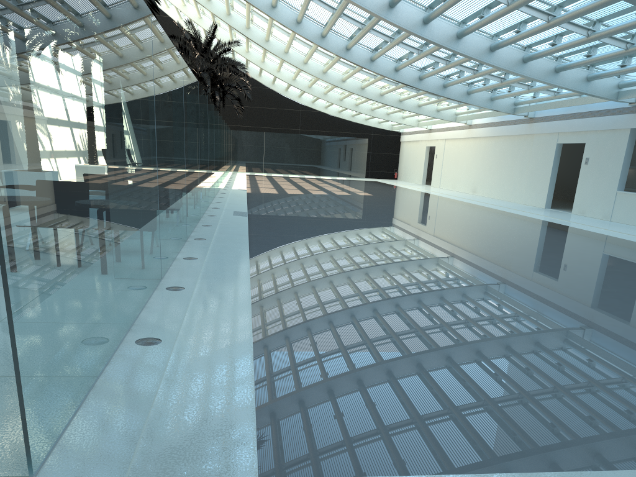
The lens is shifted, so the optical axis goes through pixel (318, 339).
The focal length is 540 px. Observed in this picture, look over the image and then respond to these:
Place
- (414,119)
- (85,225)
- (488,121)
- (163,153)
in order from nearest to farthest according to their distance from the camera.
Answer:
(85,225) < (163,153) < (488,121) < (414,119)

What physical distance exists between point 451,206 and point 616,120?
17.8 feet

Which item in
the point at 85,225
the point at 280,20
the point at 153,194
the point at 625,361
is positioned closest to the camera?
the point at 85,225

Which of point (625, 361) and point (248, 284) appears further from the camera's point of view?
point (248, 284)

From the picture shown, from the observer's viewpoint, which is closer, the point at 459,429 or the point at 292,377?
the point at 459,429

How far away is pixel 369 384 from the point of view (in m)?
3.71

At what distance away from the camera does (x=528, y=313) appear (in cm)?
575

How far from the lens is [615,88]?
581 inches

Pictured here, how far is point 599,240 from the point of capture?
12148mm

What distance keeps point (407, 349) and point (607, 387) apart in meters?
1.48

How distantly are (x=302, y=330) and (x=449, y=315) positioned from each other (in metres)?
1.65

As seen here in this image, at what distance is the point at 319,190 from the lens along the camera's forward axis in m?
23.2

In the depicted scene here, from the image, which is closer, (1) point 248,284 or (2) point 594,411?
(2) point 594,411

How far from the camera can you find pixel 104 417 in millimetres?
2977

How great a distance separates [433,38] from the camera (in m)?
13.8

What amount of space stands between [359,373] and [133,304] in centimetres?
202

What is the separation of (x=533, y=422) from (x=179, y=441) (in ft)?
6.88

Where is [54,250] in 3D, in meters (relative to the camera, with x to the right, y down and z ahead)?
(-1.28, -0.43, 2.63)

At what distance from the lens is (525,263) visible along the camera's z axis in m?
8.67

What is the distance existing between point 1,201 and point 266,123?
37.8 metres

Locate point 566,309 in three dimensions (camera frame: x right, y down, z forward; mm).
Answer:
(2743, -328, 5987)

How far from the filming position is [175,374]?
3.64 metres

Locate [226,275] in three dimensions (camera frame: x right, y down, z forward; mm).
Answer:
(-1120, -780, 6619)
